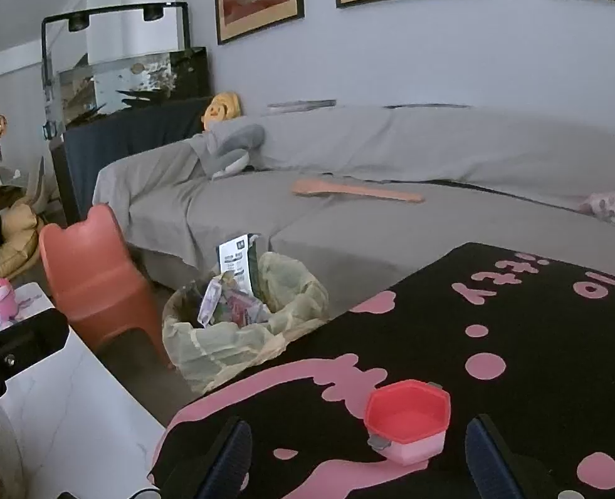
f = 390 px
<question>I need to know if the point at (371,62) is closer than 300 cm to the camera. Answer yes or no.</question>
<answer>Yes</answer>
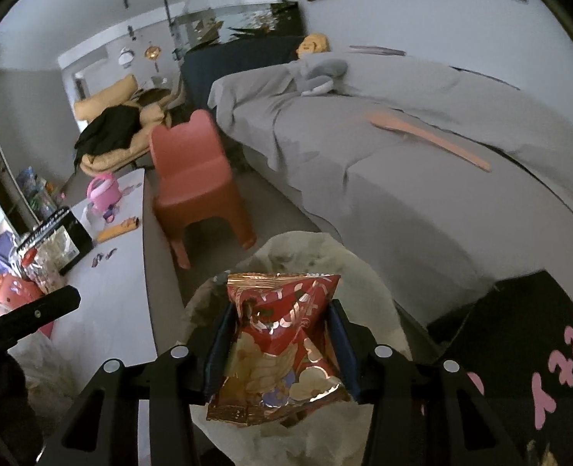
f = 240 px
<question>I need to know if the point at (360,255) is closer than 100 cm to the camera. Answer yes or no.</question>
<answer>Yes</answer>
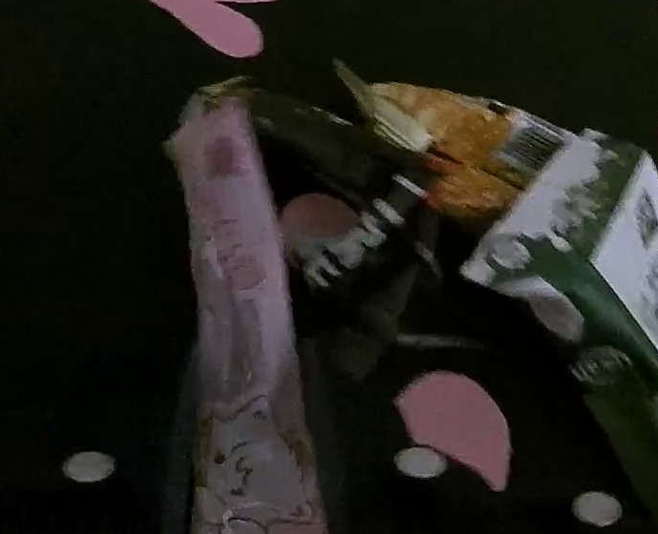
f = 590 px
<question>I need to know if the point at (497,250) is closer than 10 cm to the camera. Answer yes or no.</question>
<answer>No</answer>
